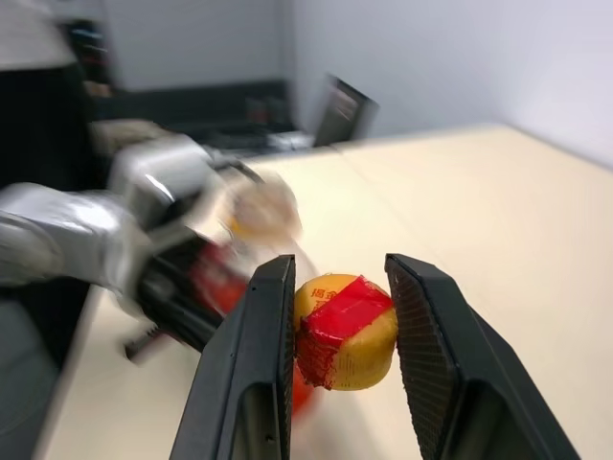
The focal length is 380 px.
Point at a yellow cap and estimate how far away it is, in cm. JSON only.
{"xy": [345, 331], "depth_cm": 8.3}
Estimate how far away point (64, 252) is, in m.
0.246
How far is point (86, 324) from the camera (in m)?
0.359
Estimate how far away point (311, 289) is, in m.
0.095
